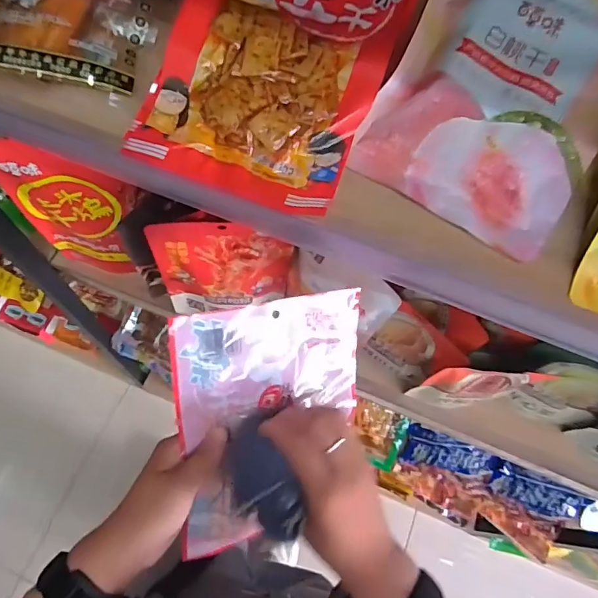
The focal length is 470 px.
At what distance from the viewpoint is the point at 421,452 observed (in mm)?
915

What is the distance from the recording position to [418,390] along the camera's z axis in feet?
1.987

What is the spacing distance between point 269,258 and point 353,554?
316mm

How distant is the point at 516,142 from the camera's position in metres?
0.348

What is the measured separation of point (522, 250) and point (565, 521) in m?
0.770

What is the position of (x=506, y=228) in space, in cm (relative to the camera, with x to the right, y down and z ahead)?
(14.8, -5.1, 34.3)

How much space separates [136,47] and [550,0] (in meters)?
0.320

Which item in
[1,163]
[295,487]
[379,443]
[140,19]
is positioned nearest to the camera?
[295,487]

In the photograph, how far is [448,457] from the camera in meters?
0.893

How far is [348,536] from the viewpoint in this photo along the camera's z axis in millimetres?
327

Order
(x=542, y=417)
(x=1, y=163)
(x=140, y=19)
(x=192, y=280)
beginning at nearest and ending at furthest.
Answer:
1. (x=140, y=19)
2. (x=1, y=163)
3. (x=192, y=280)
4. (x=542, y=417)

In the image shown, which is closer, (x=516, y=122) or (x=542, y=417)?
(x=516, y=122)

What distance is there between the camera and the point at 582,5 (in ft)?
1.143

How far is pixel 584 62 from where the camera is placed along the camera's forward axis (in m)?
0.350

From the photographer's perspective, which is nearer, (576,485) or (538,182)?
(538,182)

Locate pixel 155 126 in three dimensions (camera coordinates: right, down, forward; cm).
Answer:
(-11.2, -13.3, 35.6)

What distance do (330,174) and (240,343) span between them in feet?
0.474

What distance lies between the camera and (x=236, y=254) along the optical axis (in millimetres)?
525

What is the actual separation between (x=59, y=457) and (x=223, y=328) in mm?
1241

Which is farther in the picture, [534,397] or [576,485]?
[576,485]

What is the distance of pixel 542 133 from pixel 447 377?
0.917 ft

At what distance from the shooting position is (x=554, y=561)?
1.142 meters

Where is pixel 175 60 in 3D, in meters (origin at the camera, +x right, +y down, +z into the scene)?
(-0.097, -0.185, 0.358)
